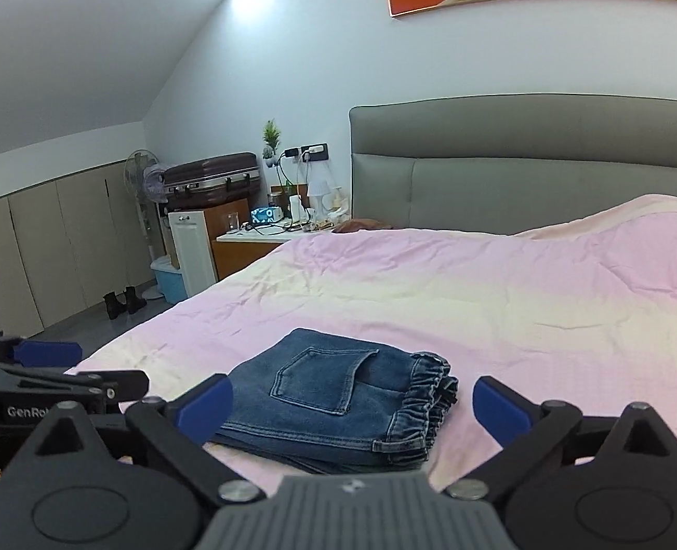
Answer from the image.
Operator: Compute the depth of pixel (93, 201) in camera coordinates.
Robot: approximately 2.48 metres
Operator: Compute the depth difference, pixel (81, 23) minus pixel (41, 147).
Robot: approximately -0.67 metres
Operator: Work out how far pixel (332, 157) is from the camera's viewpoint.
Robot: approximately 1.83 metres
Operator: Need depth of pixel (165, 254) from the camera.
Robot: approximately 2.83 metres
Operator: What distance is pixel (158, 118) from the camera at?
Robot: approximately 2.57 metres
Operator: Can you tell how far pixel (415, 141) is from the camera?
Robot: approximately 1.42 metres
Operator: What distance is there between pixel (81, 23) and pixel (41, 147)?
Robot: approximately 1.10 metres
